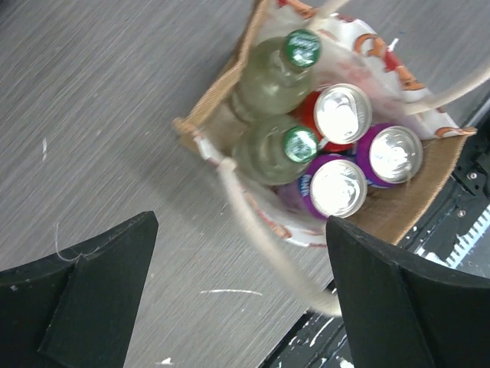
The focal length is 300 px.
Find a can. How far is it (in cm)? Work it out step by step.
Position in the image: (332, 187)
Opposite edges: (300, 212), (358, 167)
Apparent span = √((358 − 300)² + (212 − 167)²) = 73 px
True span ≈ 6.8 cm
Depth = focal length × true span ÷ apparent span = 300 × 6.8 ÷ 73 = 27.9 cm
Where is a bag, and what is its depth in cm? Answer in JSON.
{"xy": [356, 57], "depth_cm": 26.1}
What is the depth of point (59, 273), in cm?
7.3
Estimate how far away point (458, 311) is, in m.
0.059
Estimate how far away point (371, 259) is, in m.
0.098
